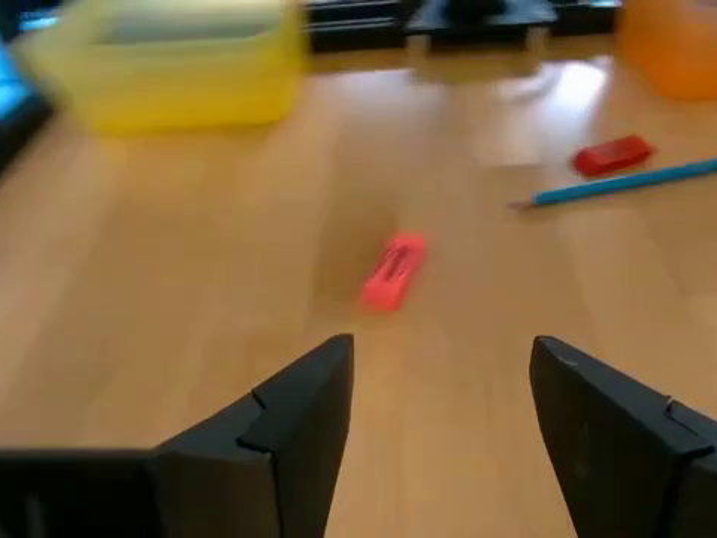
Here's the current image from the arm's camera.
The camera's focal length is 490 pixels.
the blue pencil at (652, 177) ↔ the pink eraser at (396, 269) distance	6.7 inches
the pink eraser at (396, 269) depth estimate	10.1 inches
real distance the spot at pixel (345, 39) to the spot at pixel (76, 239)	11.2 inches
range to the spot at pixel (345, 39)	17.5 inches
